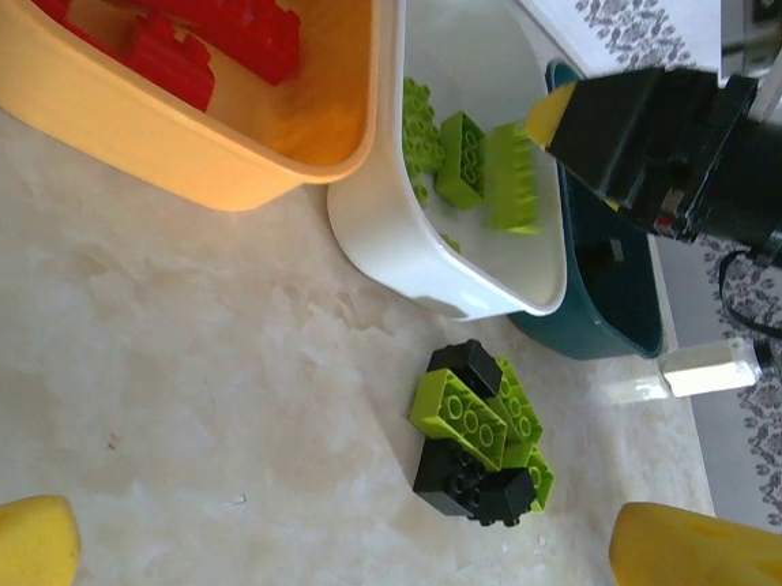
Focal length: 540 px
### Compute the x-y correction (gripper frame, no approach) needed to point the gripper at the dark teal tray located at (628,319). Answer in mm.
right: 246, down: 121

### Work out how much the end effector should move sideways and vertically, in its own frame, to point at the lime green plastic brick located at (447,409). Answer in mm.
right: 57, down: 96

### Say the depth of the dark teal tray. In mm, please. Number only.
460

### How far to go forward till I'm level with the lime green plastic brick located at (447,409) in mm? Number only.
178

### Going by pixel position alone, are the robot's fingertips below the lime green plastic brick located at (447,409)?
yes

